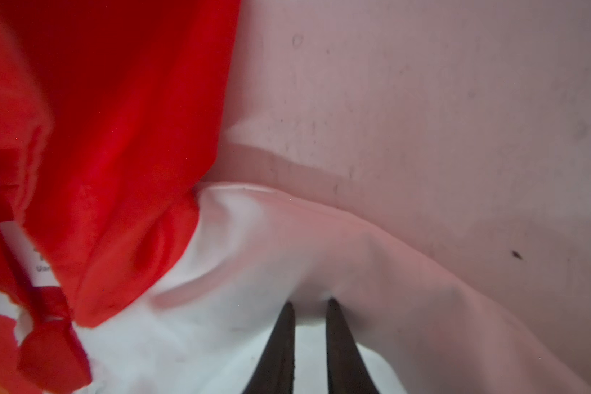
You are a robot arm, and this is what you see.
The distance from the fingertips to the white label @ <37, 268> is 0.13 m.
